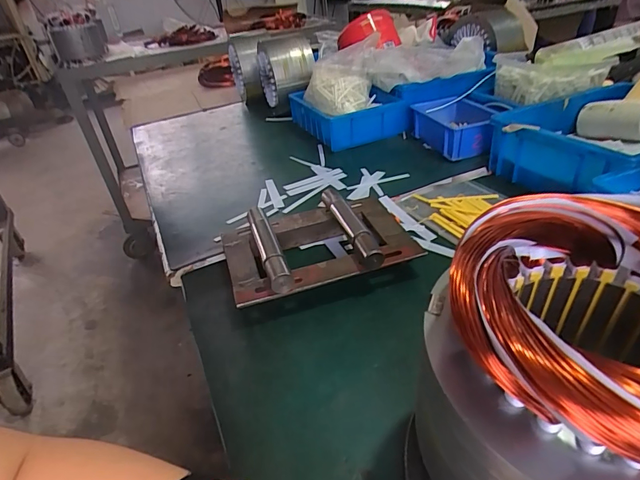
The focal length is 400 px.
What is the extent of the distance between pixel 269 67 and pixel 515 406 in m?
0.803

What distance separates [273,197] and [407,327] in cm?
29.5

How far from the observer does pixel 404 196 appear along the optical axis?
1.791 ft

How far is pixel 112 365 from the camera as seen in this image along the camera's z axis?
1.385 meters

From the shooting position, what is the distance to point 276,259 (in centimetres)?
39.3

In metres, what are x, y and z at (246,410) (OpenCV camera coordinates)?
(-0.060, 0.138, 0.320)

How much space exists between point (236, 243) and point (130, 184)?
196.8cm

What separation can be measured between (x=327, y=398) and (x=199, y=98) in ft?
3.455

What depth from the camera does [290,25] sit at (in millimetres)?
1702

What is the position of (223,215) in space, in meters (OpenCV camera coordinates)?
(-0.133, -0.034, 0.548)

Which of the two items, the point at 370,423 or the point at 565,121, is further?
the point at 565,121

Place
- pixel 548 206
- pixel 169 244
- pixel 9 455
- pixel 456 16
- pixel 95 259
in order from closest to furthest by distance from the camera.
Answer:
pixel 548 206 → pixel 9 455 → pixel 169 244 → pixel 456 16 → pixel 95 259

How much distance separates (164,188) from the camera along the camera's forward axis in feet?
2.145

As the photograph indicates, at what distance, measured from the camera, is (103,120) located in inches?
96.14

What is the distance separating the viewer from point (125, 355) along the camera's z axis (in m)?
1.424

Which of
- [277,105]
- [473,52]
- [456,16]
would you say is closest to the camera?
[473,52]

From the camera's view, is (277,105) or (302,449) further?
(277,105)

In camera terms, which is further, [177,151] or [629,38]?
[177,151]

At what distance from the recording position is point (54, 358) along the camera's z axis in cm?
143.0

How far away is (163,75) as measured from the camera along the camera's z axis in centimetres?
127.2

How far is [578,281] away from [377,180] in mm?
394

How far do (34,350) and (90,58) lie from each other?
3.593 ft

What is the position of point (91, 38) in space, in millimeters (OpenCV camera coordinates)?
(-839, -740, 1468)
